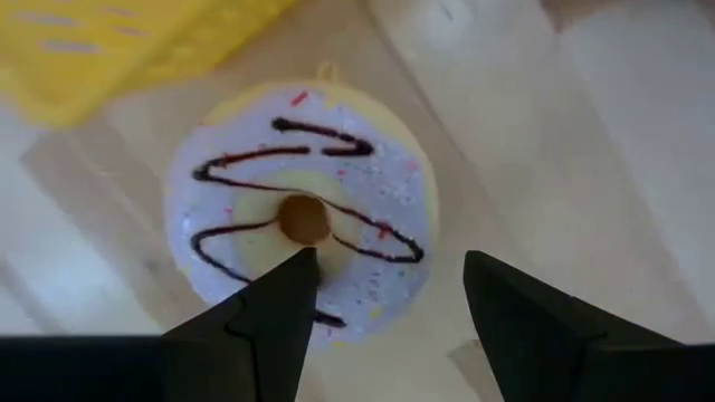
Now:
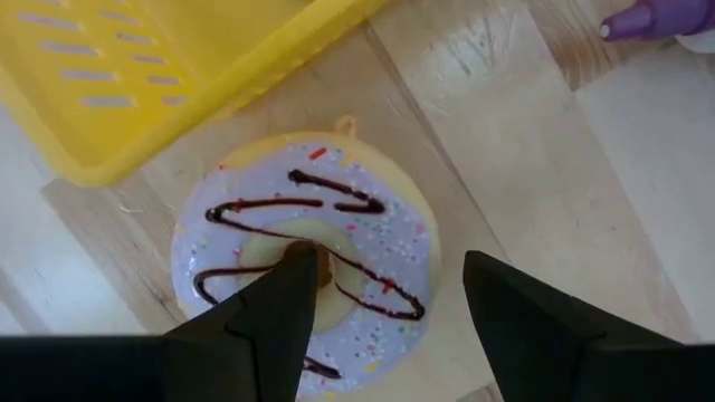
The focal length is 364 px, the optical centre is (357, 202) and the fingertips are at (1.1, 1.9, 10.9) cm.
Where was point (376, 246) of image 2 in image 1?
[368, 190]
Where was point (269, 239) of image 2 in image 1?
[260, 193]
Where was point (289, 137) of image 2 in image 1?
[269, 86]
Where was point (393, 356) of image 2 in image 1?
[396, 301]
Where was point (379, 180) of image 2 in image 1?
[365, 120]
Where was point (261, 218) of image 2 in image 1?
[249, 171]
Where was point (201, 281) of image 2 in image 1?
[197, 243]
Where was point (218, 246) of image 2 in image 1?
[209, 205]
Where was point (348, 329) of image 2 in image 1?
[348, 277]
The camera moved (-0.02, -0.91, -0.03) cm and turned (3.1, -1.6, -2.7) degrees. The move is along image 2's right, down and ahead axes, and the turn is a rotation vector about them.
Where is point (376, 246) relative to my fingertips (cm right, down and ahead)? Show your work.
Same point in image 1: (368, 190)
Lens distortion: small
Corrected for the turn = (368, 190) rotated by (-3.1, 1.6, 2.7) degrees = (378, 210)
Parallax in y = 210 - 246 = -36 px
Pixels from centre = 210 - 202 = 8 px
Depth = (focal length * move down - pixels from centre * move ahead) / parallax = (364 * (-0.91) - 8 * (-0.03)) / (-36) = (-331.24 - (-0.24)) / (-36) = -331 / (-36) = 9.2 cm
Right of the camera = (x - centre x) * depth / focal length = (376 - 357) * 9.2 / 364 = 0.5 cm
Down from the camera = (y - centre y) * depth / focal length = (246 - 202) * 9.2 / 364 = 1.1 cm
From the fingertips = (right, down, depth) - fingertips = (0.5, 1.1, 9.2) - (1.1, 1.9, 10.9) = (-0.6, -0.8, -1.7) cm
Between the fingers? maybe
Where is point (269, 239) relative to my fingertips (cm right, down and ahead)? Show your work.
Same point in image 1: (260, 193)
Lens distortion: small
Corrected for the turn = (260, 193) rotated by (-3.1, 1.6, 2.7) degrees = (271, 208)
Parallax in y = 208 - 239 = -31 px
Pixels from centre = 208 - 202 = 6 px
Depth = (focal length * move down - pixels from centre * move ahead) / parallax = (364 * (-0.91) - 6 * (-0.03)) / (-31) = (-331.24 - (-0.18)) / (-31) = -331.06 / (-31) = 10.7 cm
Right of the camera = (x - centre x) * depth / focal length = (269 - 357) * 10.7 / 364 = -2.6 cm
Down from the camera = (y - centre y) * depth / focal length = (239 - 202) * 10.7 / 364 = 1.1 cm
From the fingertips = (right, down, depth) - fingertips = (-2.6, 1.1, 10.7) - (1.1, 1.9, 10.9) = (-3.7, -0.8, -0.2) cm
Between the fingers? maybe
